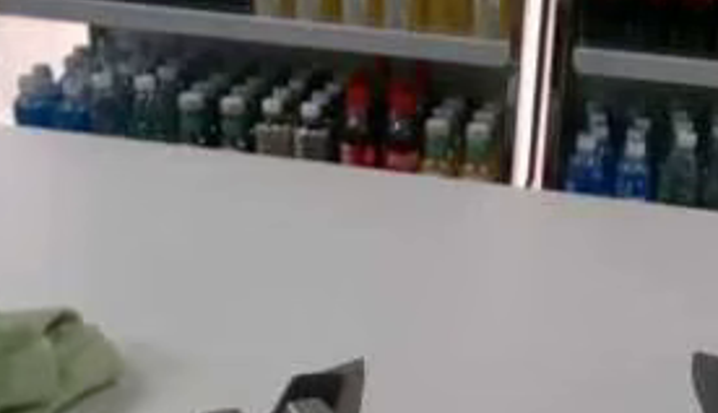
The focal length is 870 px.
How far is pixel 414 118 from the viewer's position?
1484 millimetres

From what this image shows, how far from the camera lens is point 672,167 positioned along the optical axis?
135.6 centimetres

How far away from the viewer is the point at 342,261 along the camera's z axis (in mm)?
518

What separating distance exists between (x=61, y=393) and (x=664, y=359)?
0.277 meters

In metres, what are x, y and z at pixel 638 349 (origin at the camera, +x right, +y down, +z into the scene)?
(0.143, 0.073, 0.423)

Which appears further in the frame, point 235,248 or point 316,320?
point 235,248

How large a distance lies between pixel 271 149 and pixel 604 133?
571mm

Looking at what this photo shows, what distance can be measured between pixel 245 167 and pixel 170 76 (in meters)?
1.038

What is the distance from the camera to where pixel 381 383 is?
0.405 metres

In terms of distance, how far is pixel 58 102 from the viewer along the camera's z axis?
164.3 cm

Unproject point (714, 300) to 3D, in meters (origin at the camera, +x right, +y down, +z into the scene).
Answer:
(0.203, 0.054, 0.467)

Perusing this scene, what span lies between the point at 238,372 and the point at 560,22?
0.989m

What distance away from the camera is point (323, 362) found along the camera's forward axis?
0.422 metres

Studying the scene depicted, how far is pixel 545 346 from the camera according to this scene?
428 millimetres

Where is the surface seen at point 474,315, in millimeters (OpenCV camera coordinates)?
(62, 58, 459)

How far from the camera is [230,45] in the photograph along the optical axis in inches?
70.33

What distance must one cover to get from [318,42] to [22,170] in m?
0.844

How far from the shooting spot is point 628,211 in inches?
22.65

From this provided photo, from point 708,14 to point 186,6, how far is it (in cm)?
83.6
